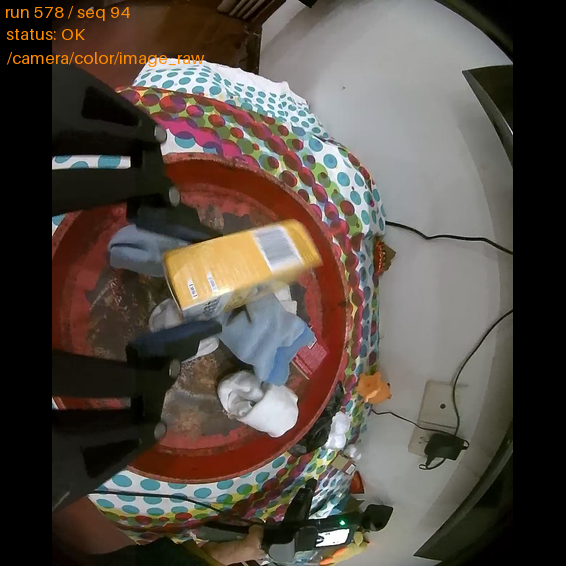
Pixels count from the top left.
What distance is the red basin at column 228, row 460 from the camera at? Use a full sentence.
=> The red basin at column 228, row 460 has a depth from the camera of 7.1 inches.
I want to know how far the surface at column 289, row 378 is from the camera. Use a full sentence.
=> The surface at column 289, row 378 is at a depth of 10.0 inches.
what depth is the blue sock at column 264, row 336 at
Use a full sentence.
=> The distance from the camera to the blue sock at column 264, row 336 comes out to 6.1 inches.
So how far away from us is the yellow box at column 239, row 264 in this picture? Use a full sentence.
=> The depth of the yellow box at column 239, row 264 is 4.1 inches.
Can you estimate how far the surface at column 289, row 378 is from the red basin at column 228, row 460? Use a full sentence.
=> The vector from the red basin at column 228, row 460 to the surface at column 289, row 378 has a length of 5.1 inches.
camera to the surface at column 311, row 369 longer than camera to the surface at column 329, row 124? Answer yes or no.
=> no
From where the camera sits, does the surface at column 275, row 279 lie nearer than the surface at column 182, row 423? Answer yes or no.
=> yes
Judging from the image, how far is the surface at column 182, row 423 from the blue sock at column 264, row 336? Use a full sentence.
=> The direct distance between the surface at column 182, row 423 and the blue sock at column 264, row 336 works out to 5.4 inches.
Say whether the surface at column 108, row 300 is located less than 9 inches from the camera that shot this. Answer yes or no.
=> yes
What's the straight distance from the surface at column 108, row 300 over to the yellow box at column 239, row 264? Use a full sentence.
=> From the surface at column 108, row 300 to the yellow box at column 239, row 264 it is 5.2 inches.
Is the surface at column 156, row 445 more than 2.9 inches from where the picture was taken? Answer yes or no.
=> yes
